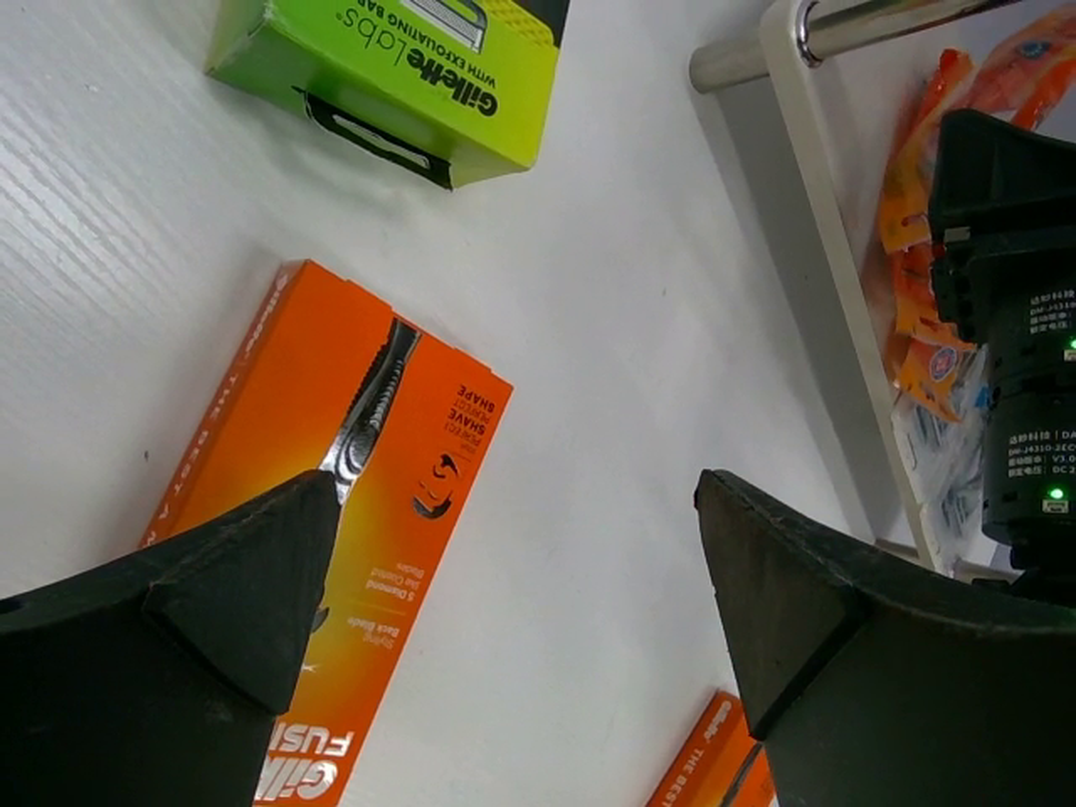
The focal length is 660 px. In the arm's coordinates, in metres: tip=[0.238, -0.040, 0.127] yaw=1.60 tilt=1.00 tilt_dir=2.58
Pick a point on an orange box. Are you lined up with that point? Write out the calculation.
Orange box: pixel (327, 360)
Spot straight below the gripper: (337, 437)
Offset right in the image ≈ -0.003 m
Offset up in the image ≈ 0.026 m
Image right, in the arm's axes = (cos(yaw), sin(yaw)) = (cos(1.60), sin(1.60)) = (-0.029, 1.000)
Image up, in the arm's axes = (-sin(yaw), cos(yaw)) = (-1.000, -0.029)
Move = offset right · image right + offset up · image up = -0.003 · (-0.029, 1.000) + 0.026 · (-1.000, -0.029) = (-0.026, -0.004) m
Target = tip + move = (0.238, -0.040) + (-0.026, -0.004) = (0.212, -0.044) m
Distance to move = √((-0.026)² + (-0.004)²) = 0.026 m
Lined up (within 0.02 m)? 0.026 ≥ 0.02, so no
